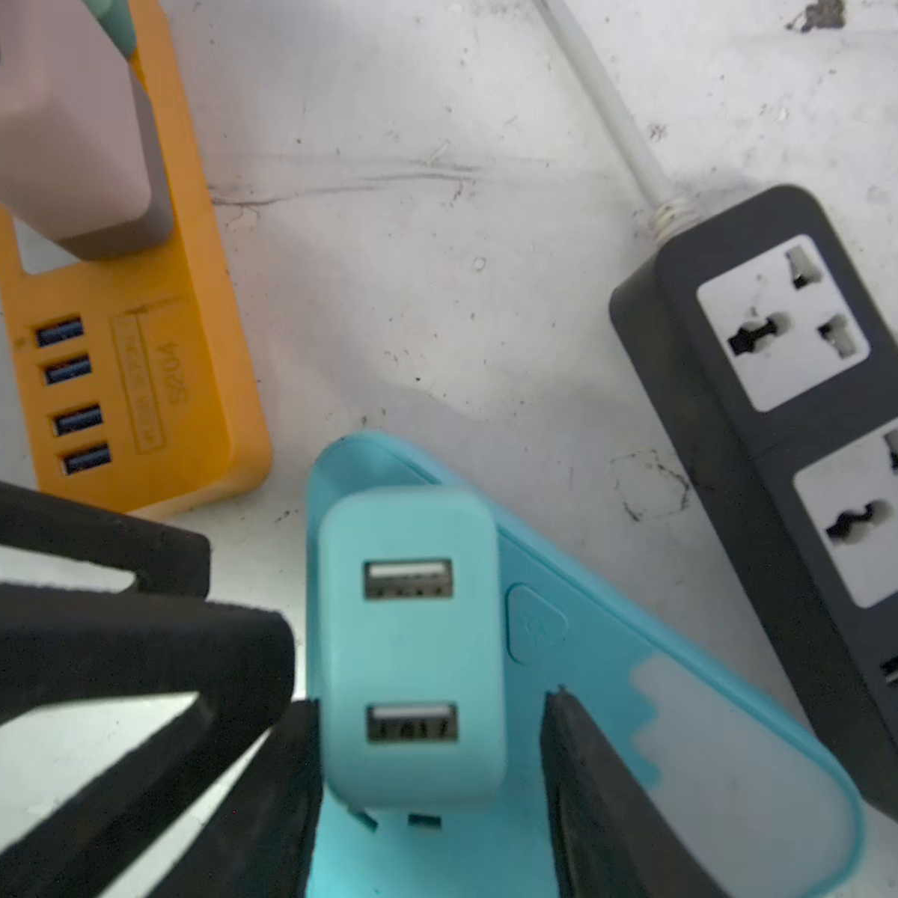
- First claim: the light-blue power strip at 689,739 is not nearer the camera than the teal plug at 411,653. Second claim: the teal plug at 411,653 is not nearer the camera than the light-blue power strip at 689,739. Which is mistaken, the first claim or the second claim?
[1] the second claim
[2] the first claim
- 1
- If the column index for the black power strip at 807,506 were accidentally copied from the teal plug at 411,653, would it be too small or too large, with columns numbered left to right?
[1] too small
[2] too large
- 1
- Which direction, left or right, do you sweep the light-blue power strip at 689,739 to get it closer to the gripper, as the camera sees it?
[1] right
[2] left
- 2
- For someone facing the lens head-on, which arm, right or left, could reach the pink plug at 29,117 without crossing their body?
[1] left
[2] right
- 2
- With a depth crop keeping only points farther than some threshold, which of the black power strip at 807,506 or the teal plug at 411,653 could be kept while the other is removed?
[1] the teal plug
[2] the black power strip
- 2
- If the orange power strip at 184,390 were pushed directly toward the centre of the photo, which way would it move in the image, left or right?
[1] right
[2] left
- 1
